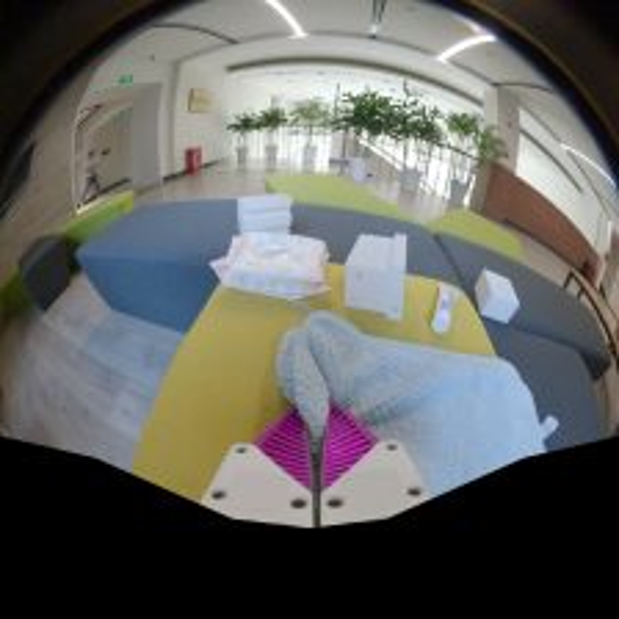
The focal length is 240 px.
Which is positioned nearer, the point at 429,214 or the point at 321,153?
the point at 429,214

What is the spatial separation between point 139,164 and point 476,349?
18.501 feet

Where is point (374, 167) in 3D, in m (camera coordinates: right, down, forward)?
(1.248, -2.744, 3.989)

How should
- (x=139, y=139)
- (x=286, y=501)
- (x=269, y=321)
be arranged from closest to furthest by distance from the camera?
1. (x=286, y=501)
2. (x=269, y=321)
3. (x=139, y=139)

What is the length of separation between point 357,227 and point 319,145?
542.0 cm

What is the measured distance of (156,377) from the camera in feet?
2.113

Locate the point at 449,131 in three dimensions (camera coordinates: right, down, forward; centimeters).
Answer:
(229.9, -293.6, 260.6)

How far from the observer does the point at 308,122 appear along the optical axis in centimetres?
442.1

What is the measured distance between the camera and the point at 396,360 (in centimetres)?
21.2

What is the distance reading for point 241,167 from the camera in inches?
175.75

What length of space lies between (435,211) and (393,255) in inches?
124.71

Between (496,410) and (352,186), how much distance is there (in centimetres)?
121.4

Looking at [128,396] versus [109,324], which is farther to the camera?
[109,324]

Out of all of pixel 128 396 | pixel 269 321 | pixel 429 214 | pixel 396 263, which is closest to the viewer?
pixel 396 263

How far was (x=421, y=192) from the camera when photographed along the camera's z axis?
3.679 metres

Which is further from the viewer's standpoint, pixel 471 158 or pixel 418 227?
pixel 471 158

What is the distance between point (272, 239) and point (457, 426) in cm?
34.4

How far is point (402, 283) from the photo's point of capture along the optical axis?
266mm

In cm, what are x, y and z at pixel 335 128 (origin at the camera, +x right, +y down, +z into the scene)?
(43.3, -303.3, 320.8)

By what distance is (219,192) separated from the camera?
9.022ft

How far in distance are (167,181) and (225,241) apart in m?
4.815

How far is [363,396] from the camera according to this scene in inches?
7.48

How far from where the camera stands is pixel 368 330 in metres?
0.283
